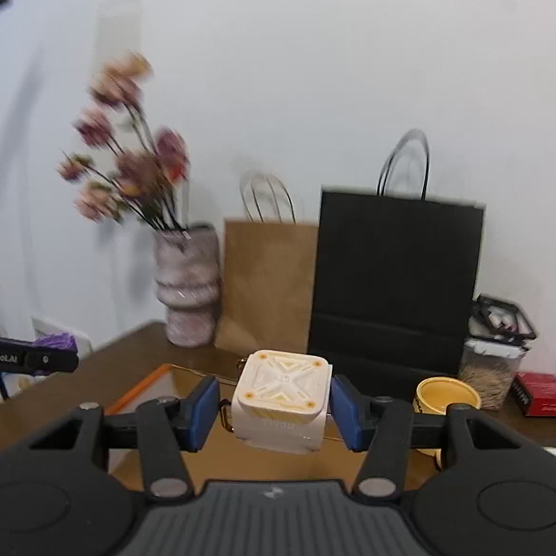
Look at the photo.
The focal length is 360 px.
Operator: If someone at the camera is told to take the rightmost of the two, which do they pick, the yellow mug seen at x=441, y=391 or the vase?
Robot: the yellow mug
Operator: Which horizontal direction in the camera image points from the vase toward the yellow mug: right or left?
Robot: right
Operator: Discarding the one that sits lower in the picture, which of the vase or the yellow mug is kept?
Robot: the vase
